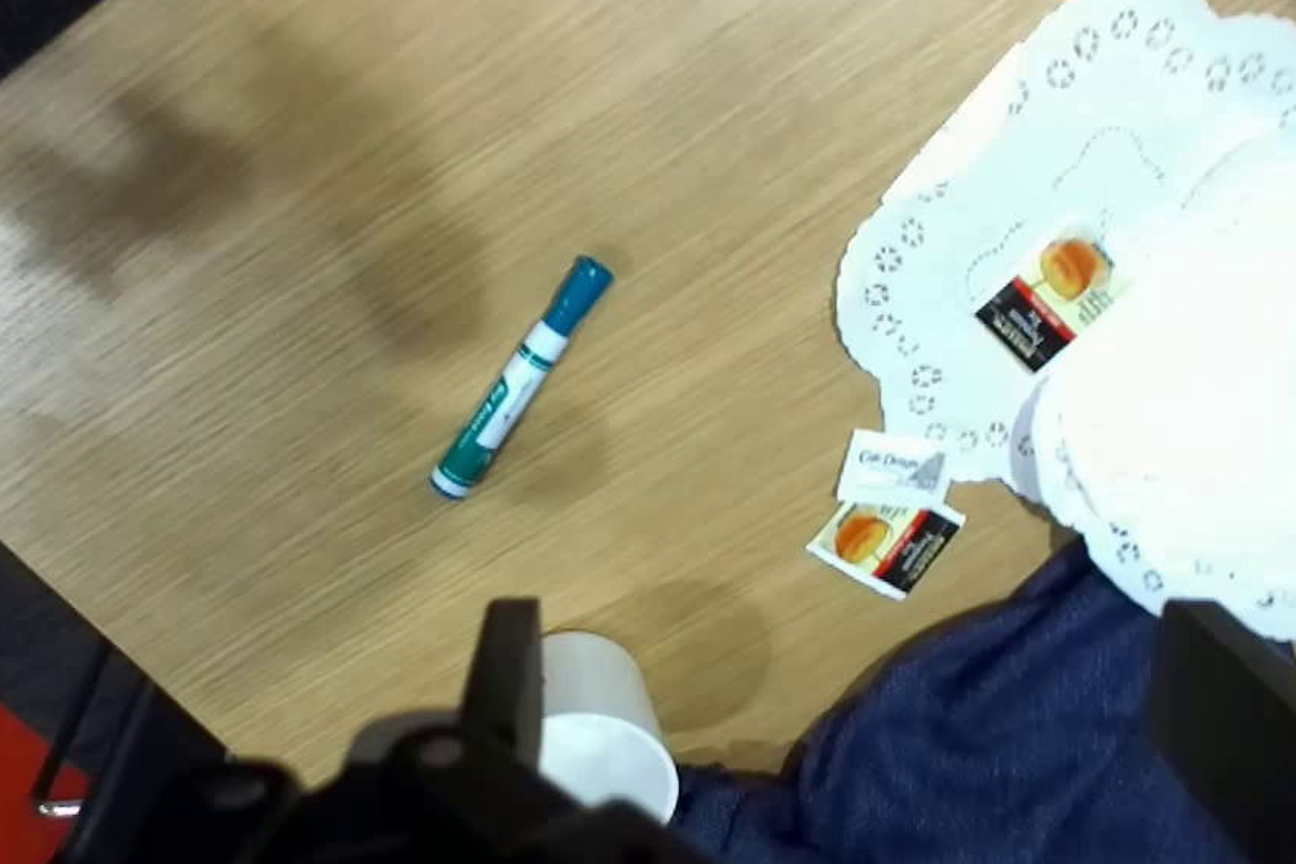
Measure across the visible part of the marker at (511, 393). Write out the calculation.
Physical size ≈ 12.9 cm
Edge pixels: (443, 494), (600, 263)
Size in the image = √((600 - 443)² + (494 - 263)²) = 279 px
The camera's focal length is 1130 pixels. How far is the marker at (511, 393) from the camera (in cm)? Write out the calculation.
Distance from the camera = focal length × physical size / size in the image = 1130 × 12.9 / 279 = 52.2 cm
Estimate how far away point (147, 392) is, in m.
0.51
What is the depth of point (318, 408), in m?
0.52
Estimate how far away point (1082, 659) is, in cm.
57.9
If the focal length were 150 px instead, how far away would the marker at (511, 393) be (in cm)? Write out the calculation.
Distance from the camera = focal length × physical size / size in the image = 150 × 12.9 / 279 = 6.9 cm
